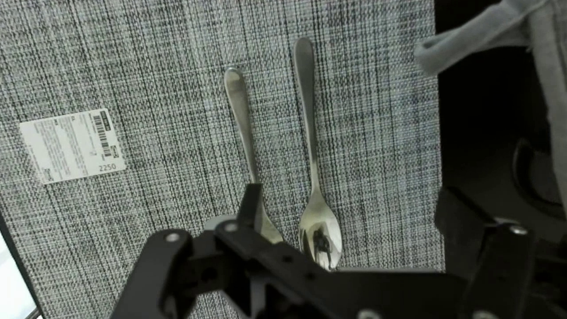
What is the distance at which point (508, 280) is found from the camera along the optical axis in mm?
83

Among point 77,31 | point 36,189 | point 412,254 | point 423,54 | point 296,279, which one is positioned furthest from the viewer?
point 412,254

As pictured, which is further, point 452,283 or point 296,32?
point 296,32

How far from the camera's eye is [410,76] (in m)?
0.231

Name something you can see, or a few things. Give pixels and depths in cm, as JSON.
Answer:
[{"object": "silver spoon", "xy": [312, 163], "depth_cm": 23.8}, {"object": "white label", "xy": [73, 145], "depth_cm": 22.5}]

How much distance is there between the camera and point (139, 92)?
0.220 metres

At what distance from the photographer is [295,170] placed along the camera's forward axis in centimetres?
24.3

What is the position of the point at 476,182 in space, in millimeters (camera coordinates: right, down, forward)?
(151, 18, 257)

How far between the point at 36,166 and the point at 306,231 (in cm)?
19.8

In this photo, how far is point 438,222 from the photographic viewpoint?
15.7cm

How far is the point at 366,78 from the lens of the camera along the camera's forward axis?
23.0 centimetres

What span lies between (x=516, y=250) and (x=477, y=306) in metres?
0.036

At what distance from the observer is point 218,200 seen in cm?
24.4

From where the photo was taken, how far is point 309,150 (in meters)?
0.235

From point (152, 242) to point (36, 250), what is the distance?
0.669 ft

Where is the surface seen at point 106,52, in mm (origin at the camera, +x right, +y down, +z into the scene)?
(-117, -70, 212)

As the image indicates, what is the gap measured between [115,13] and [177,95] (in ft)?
0.202

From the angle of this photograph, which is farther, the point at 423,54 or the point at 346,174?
the point at 346,174
